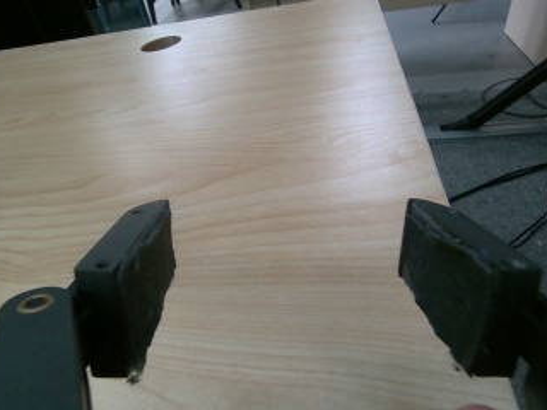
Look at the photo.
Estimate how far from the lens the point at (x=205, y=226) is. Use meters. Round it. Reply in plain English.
Estimated at 0.19 m.
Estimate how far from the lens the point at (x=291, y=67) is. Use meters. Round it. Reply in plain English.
Estimated at 0.32 m.
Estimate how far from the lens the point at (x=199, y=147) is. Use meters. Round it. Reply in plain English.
Estimated at 0.25 m.
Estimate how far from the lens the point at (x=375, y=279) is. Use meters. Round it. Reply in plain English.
Estimated at 0.15 m.
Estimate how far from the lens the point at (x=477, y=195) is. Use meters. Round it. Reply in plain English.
Estimated at 1.20 m.
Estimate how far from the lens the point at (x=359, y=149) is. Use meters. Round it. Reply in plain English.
Estimated at 0.22 m.
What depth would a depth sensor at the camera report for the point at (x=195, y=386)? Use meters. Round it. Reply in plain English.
It's roughly 0.13 m from the lens.
